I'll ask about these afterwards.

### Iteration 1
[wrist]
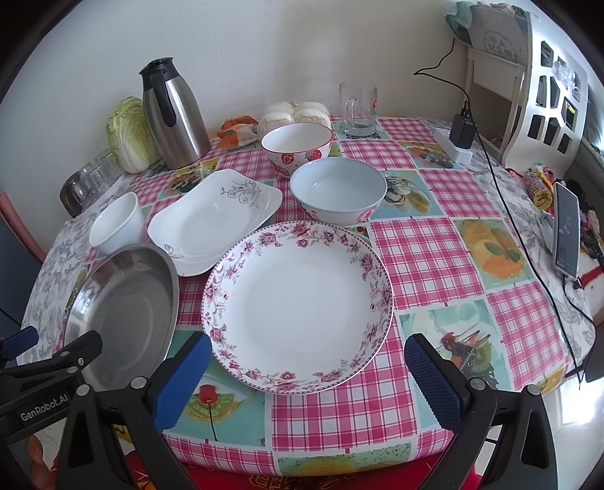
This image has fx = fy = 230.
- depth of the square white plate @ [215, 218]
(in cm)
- 31.1 centimetres
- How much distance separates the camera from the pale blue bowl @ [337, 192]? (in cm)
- 28.8 centimetres

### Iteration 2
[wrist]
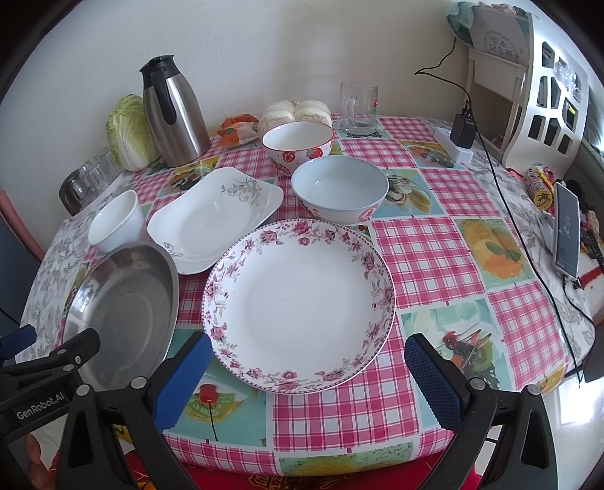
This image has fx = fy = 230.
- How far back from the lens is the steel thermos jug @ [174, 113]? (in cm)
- 31.6 centimetres
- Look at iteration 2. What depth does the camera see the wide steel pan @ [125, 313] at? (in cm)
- 23.3 centimetres
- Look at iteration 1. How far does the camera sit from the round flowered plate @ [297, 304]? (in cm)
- 22.4 centimetres

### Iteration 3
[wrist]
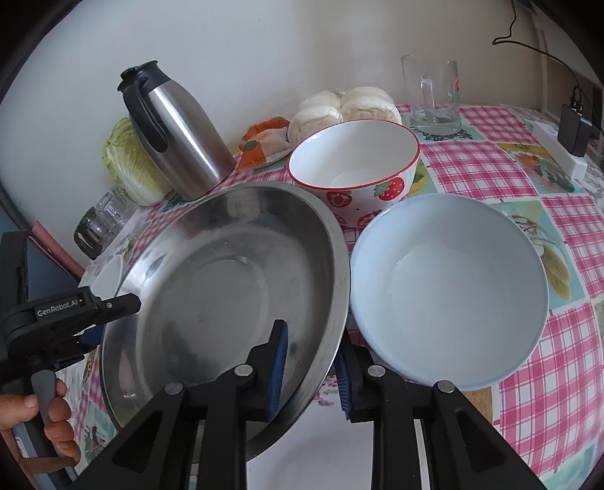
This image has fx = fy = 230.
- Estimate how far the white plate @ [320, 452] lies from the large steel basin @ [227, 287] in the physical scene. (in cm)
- 14.0 centimetres

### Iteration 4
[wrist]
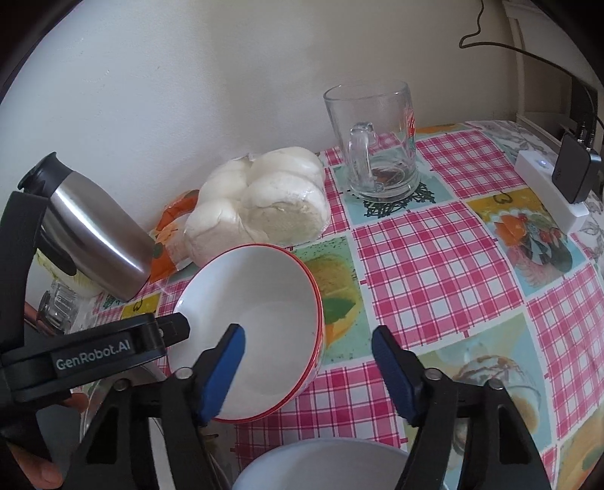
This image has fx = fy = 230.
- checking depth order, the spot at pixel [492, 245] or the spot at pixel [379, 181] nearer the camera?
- the spot at pixel [492, 245]
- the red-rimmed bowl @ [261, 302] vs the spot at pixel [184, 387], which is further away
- the red-rimmed bowl @ [261, 302]
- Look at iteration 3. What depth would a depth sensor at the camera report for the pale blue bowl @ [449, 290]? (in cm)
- 12.2 centimetres

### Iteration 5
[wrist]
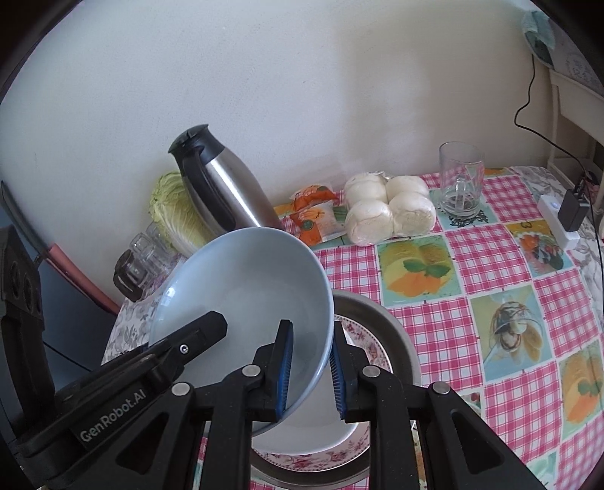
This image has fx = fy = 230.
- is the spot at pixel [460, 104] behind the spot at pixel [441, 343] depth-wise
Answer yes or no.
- yes

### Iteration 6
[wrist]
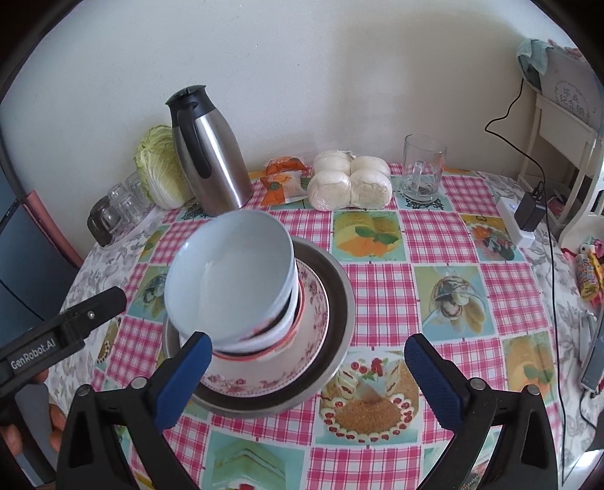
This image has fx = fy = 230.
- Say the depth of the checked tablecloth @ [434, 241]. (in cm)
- 33.0 centimetres
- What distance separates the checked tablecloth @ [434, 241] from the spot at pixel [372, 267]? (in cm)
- 11.8 centimetres
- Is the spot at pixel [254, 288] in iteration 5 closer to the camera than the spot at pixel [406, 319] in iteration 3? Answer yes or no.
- no
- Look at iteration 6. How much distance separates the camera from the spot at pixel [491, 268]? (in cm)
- 28.4 centimetres
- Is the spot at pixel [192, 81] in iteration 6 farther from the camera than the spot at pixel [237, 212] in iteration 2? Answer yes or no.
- yes
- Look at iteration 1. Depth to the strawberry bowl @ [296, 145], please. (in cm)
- 37.6 centimetres
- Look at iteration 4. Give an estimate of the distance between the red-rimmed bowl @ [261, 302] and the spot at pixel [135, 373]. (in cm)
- 12.4 centimetres
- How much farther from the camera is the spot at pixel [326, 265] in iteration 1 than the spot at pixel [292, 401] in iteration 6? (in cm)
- 7.1 centimetres
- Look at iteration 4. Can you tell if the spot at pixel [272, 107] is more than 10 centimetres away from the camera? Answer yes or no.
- yes
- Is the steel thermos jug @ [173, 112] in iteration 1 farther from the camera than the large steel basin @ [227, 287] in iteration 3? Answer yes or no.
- yes
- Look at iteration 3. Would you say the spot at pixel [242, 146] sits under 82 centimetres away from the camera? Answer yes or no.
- yes
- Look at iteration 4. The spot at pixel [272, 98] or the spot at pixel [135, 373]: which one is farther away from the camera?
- the spot at pixel [272, 98]
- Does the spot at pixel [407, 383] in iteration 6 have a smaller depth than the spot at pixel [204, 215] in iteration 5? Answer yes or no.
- yes
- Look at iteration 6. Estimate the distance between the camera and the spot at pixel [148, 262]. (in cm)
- 40.9 centimetres
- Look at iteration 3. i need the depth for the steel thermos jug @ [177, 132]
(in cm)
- 27.3 centimetres
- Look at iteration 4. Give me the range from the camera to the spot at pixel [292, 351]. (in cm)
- 16.1 centimetres
